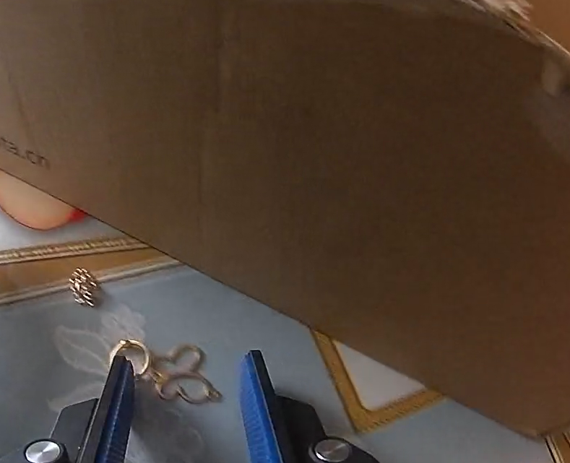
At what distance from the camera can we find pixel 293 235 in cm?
11.1

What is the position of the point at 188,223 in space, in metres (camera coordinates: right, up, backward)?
(-0.028, 0.002, -0.127)

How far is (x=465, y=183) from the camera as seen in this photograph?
0.078 metres

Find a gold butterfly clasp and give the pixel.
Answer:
(180, 379)

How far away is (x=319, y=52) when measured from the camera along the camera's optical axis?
0.234 ft

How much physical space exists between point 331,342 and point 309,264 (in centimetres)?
3.7

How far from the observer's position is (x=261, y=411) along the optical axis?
0.302 ft

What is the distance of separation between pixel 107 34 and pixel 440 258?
87 mm

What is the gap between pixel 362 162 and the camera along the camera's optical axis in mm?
85

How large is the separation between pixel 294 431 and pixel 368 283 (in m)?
0.042

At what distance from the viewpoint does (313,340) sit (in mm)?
140

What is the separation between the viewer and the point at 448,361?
121 millimetres

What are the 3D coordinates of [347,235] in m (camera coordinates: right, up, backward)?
(0.015, -0.001, -0.103)

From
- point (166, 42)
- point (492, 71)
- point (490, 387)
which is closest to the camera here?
point (492, 71)

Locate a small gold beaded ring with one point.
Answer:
[84, 286]

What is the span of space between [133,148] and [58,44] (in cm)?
3.5

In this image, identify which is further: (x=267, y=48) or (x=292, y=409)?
(x=292, y=409)

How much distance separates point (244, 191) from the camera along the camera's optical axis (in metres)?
0.106

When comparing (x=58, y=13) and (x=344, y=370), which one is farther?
(x=344, y=370)
